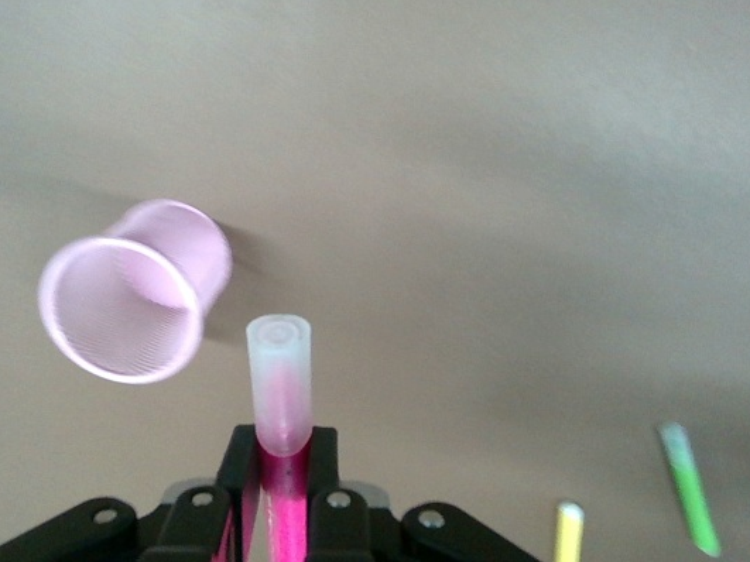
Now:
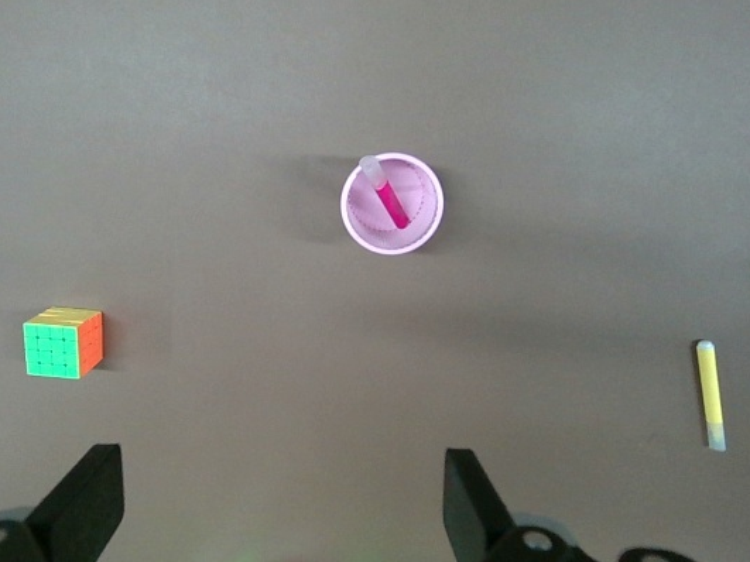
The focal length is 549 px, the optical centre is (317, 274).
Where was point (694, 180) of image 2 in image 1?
[603, 310]
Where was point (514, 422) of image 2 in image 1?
hidden
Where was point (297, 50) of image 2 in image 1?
[43, 21]
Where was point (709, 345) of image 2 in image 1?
[576, 510]
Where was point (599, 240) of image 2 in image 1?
[461, 365]
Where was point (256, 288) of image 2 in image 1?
out of view
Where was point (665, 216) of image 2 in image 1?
[555, 350]
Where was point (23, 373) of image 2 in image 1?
out of view
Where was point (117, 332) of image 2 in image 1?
out of view
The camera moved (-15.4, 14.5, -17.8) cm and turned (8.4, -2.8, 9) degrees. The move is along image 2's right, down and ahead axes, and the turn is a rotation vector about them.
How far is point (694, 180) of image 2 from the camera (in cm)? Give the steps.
In image 1: (603, 310)
Lens distortion: small
Without the rotation = (603, 310) rotated by (-8.4, 2.8, -9) degrees = (651, 344)
Shift in y = 344 - 180 = 164 px
Pixels from centre = 344 - 274 = 70 px
Depth = (focal length * move down - pixels from centre * move ahead) / shift = (549 * 14.5 - 70 * (-17.8)) / 164 = (7960.5 - (-1246)) / 164 = 9206.5 / 164 = 56.1 cm
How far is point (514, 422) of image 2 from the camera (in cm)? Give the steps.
In image 1: hidden, so can't triangulate
Estimated depth: about 62.4 cm
